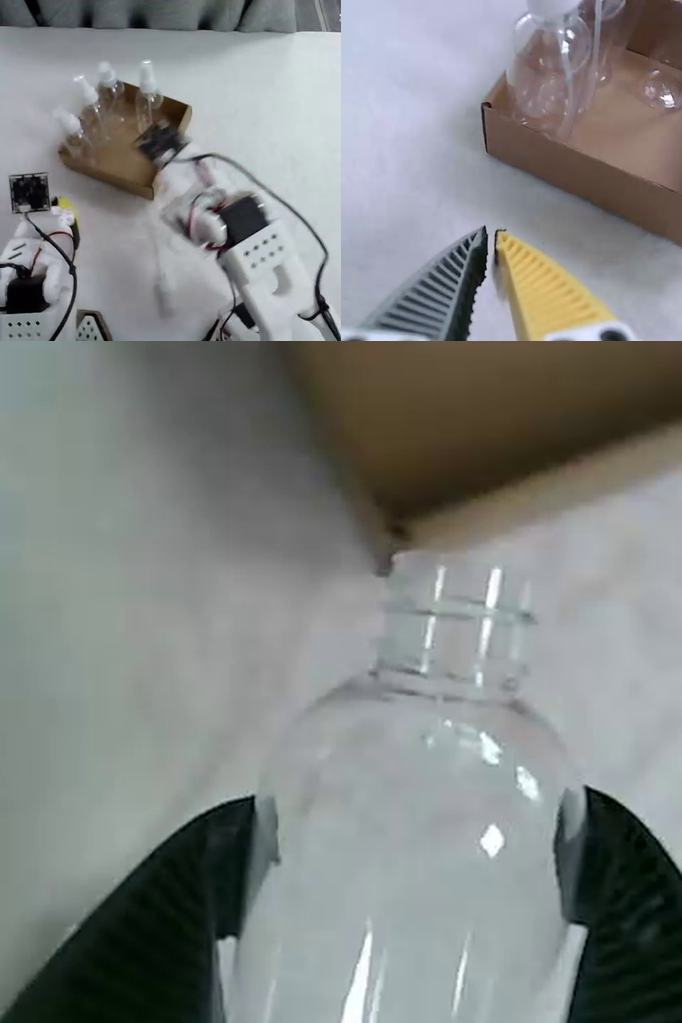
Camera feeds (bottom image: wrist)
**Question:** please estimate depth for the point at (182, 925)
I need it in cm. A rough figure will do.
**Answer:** 11 centimeters.

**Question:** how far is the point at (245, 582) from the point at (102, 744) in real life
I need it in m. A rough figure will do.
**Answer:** 0.06 meters.

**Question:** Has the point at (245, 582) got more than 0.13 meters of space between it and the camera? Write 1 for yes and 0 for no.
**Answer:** 1

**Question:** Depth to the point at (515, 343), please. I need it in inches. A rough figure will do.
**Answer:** 10 inches.

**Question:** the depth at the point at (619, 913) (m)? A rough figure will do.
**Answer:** 0.11 meters.

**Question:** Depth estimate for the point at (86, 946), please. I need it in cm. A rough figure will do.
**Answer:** 11 centimeters.

